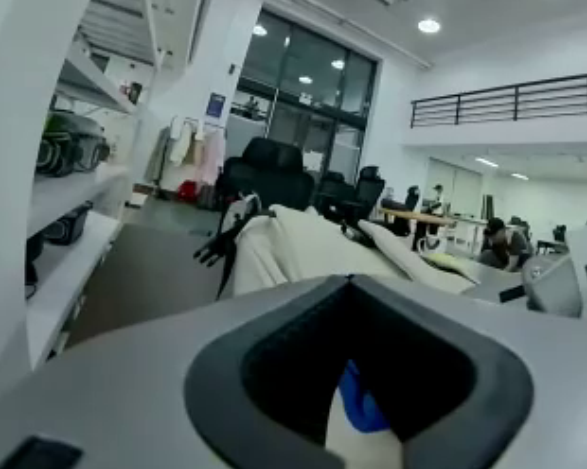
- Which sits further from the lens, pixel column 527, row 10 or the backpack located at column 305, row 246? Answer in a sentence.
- Between the backpack located at column 305, row 246 and pixel column 527, row 10, the greater distance from the camera belongs to pixel column 527, row 10.
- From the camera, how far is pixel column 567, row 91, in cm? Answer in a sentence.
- The estimated depth of pixel column 567, row 91 from the camera is 318.5 centimetres.
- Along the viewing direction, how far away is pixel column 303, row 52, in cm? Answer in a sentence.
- The estimated depth of pixel column 303, row 52 from the camera is 550.8 centimetres.
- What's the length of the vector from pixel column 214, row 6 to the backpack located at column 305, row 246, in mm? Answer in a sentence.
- The 3D distance between pixel column 214, row 6 and the backpack located at column 305, row 246 comes to 6233 millimetres.
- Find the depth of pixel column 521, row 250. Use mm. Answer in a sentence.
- Relative to the camera, pixel column 521, row 250 sits at a depth of 2442 millimetres.
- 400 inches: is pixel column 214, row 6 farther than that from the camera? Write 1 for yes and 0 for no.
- 0
